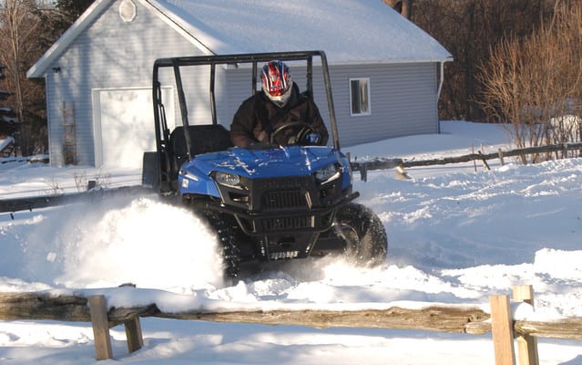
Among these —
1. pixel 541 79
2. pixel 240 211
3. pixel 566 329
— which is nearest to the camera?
pixel 566 329

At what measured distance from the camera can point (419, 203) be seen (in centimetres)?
1422

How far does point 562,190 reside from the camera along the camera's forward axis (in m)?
15.2

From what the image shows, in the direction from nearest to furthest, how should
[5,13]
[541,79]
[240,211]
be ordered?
[240,211] < [541,79] < [5,13]

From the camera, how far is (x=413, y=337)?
6.37 metres

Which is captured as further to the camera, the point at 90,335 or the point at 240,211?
the point at 240,211

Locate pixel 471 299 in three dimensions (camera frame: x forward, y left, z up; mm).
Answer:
(7207, -1360, -883)

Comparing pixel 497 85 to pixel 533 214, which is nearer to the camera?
pixel 533 214

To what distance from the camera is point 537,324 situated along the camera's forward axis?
4852 millimetres

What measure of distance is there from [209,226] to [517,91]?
15440 millimetres

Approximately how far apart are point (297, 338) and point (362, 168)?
36.1 ft

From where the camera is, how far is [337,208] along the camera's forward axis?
8703mm

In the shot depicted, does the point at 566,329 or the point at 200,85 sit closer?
the point at 566,329

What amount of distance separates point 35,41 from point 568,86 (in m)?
24.5

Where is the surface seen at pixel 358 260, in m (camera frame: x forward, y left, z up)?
(9.10, -0.64, -0.74)

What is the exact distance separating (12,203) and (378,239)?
552 centimetres

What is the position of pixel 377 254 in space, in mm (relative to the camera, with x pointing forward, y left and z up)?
(9055, -820, -677)

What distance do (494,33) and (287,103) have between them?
35.6m

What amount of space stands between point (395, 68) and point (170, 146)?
21.5m

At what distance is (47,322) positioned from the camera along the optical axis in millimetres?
7320

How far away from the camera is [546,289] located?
797 cm

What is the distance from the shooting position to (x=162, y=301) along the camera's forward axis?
5.91m

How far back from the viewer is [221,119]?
2600 cm
